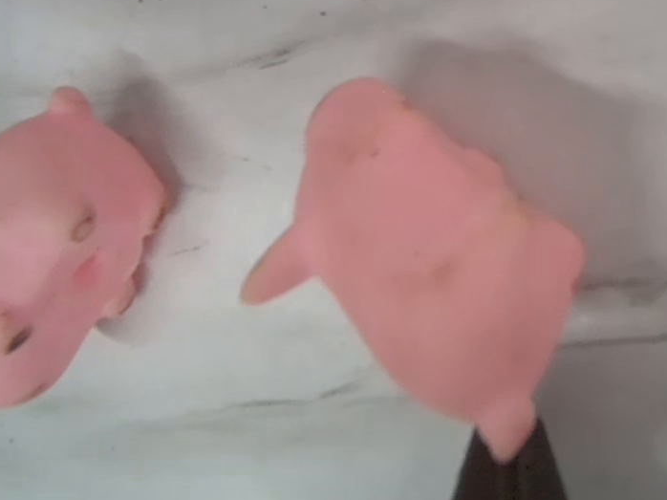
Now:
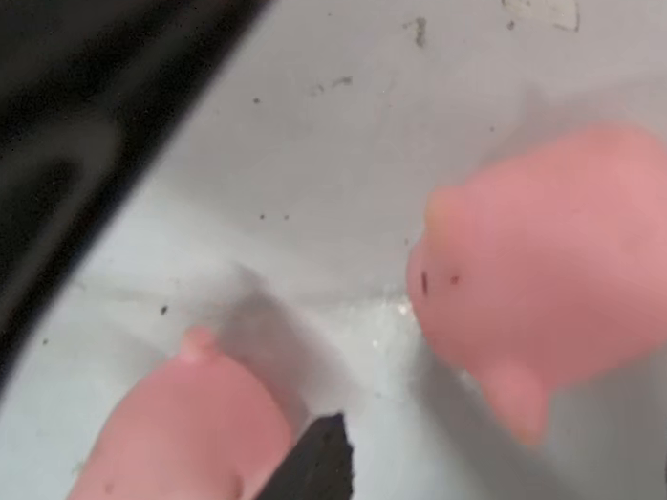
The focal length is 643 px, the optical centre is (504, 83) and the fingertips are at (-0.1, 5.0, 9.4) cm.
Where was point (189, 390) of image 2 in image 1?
[50, 133]
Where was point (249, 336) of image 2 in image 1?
[134, 117]
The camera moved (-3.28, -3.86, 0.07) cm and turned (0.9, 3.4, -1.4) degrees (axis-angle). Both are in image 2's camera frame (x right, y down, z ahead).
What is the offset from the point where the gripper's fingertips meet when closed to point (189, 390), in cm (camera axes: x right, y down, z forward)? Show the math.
Match in image 1: (50, 133)
Lens distortion: small
Corrected for the turn = (50, 133) rotated by (-0.9, -3.4, 1.4) degrees = (-12, 134)
Parallax in y = 134 - 390 = -256 px
Pixels from centre = 134 - 83 = 51 px
Depth = (focal length * move down - pixels from centre * move ahead) / parallax = (643 * (-3.86) - 51 * 0.07) / (-256) = (-2481.98 - 3.57) / (-256) = -2485.55 / (-256) = 9.7 cm
Right of the camera ≈ -4.7 cm
Down from the camera ≈ 4.3 cm
From the fingertips = (right, down, depth) - fingertips = (-4.7, 4.3, 9.7) - (-0.1, 5.0, 9.4) = (-4.6, -0.7, 0.3) cm
Between the fingers? maybe
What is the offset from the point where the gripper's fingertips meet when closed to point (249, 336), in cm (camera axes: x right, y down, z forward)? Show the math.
Match in image 1: (134, 117)
Lens distortion: small
Corrected for the turn = (134, 117) rotated by (-0.9, -3.4, 1.4) degrees = (80, 119)
Parallax in y = 119 - 336 = -217 px
Pixels from centre = 119 - 83 = 36 px
Depth = (focal length * move down - pixels from centre * move ahead) / parallax = (643 * (-3.86) - 36 * 0.07) / (-217) = (-2481.98 - 2.52) / (-217) = -2484.5 / (-217) = 11.4 cm
Right of the camera ≈ -4.5 cm
Down from the camera ≈ 4.2 cm
From the fingertips = (right, down, depth) - fingertips = (-4.5, 4.2, 11.4) - (-0.1, 5.0, 9.4) = (-4.4, -0.8, 2.0) cm
Between the fingers? no
